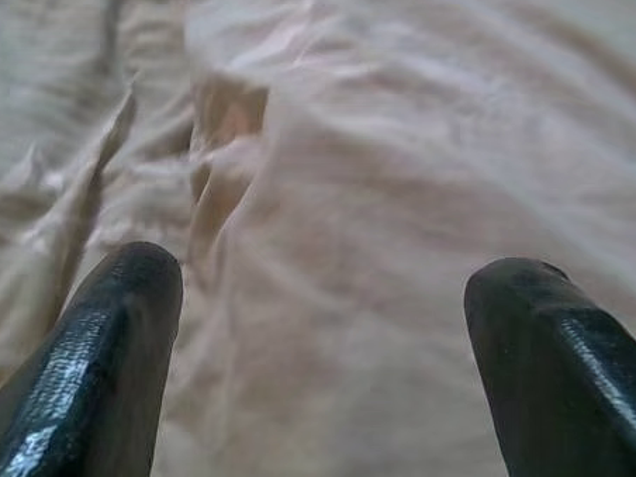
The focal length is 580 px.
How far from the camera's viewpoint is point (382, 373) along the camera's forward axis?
0.594 ft

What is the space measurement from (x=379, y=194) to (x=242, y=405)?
0.10 meters

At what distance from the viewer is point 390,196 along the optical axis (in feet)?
0.74

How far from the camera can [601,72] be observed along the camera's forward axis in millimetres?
310

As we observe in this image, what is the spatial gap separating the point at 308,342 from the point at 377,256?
0.138 ft

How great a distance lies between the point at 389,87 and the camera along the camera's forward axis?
26.8 cm

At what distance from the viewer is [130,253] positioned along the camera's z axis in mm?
93

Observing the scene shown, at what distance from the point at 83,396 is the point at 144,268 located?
0.103ft

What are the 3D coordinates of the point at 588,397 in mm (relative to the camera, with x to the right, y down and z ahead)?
(31, 18, 66)

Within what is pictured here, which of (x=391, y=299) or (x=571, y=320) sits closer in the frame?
(x=571, y=320)

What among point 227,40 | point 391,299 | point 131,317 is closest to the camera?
point 131,317

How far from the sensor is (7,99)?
0.35m

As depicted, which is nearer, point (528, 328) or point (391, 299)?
point (528, 328)

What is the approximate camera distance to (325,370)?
0.18 m

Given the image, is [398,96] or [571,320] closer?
[571,320]

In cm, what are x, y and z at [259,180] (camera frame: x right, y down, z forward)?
(-2.4, -2.3, 22.9)

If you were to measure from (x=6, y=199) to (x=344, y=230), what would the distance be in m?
0.20

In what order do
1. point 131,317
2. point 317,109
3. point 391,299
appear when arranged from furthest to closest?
point 317,109
point 391,299
point 131,317

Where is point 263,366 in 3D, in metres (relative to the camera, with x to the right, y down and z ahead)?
(-0.019, 0.044, 0.192)

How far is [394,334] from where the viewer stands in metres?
0.19

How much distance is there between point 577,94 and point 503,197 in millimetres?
98

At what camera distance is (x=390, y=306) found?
0.645 feet

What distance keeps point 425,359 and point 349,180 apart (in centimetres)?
7.8
